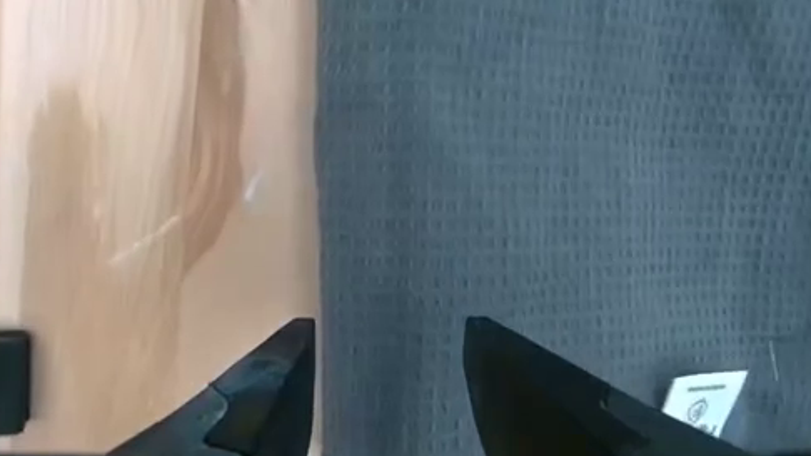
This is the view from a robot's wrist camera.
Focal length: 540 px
On which side, left or right, of the fingers is the grey waffle-weave towel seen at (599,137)? Tell me briefly.
Answer: Right, as far as I can tell.
Shift the hand to face the white tag: how much over and up or down, in cm? Answer in a sentence.
Answer: 9.0 cm right and 3.4 cm down should do it.
Which vertical way does the arm shift, in its camera's picture, to aim straight at the grey waffle-weave towel? Tell me briefly.
Answer: Up, as the camera sees it.
What's the camera's distance to the grey waffle-weave towel, in cm? Tell me briefly.
Answer: 14.1 cm.
